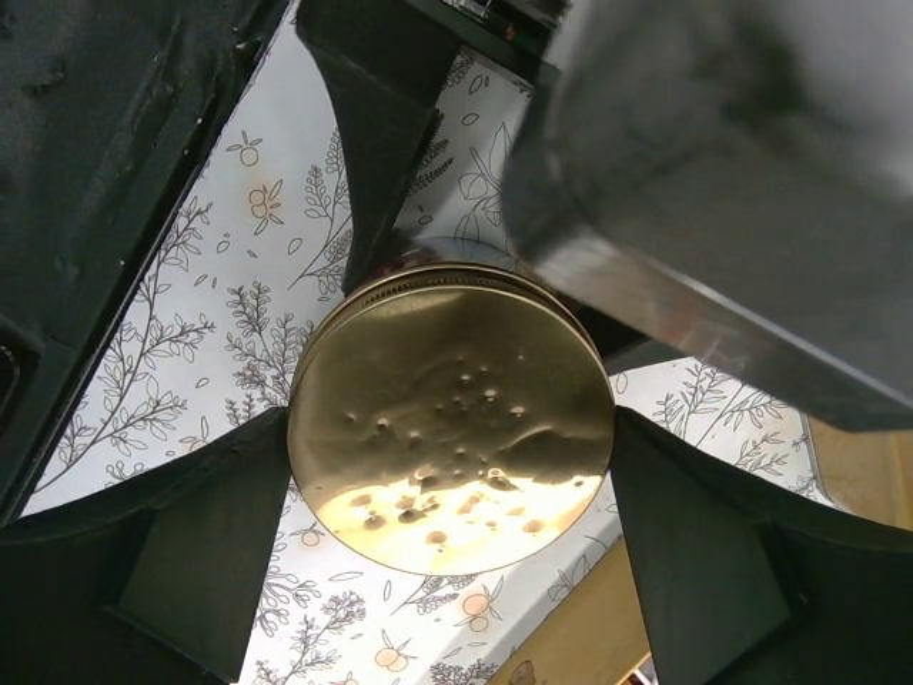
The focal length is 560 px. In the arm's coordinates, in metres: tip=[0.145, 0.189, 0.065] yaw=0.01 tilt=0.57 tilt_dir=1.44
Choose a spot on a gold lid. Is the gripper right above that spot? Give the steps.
Gold lid: pixel (451, 413)
Where the gripper would land: (451, 420)
Offset right in the picture ≈ -0.001 m
Offset up in the picture ≈ 0.008 m
Picture right, in the arm's axes = (cos(yaw), sin(yaw)) = (cos(0.01), sin(0.01)) = (1.000, 0.010)
Picture up, in the arm's axes = (-sin(yaw), cos(yaw)) = (-0.010, 1.000)
Move = offset right * picture right + offset up * picture up = -0.001 * (1.000, 0.010) + 0.008 * (-0.010, 1.000) = (-0.001, 0.008) m
New position = tip + move = (0.145, 0.189) + (-0.001, 0.008) = (0.144, 0.197) m
Length of the move = sqrt((-0.001)^2 + 0.008^2) = 0.008 m
Lined up (within 0.02 m)? 0.008 < 0.02, so yes
